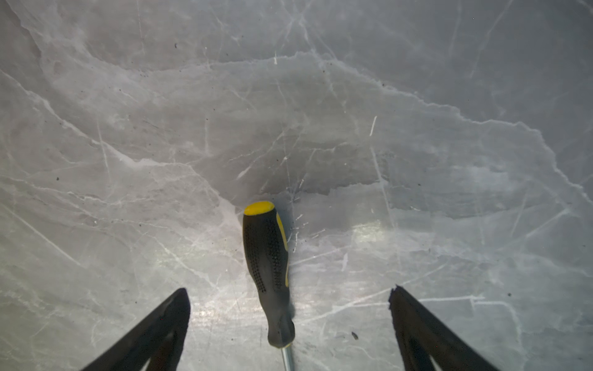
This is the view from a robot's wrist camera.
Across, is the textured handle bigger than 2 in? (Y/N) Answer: N
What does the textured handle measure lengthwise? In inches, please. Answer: about 3.3 in
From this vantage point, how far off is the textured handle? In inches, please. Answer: about 4.4 in
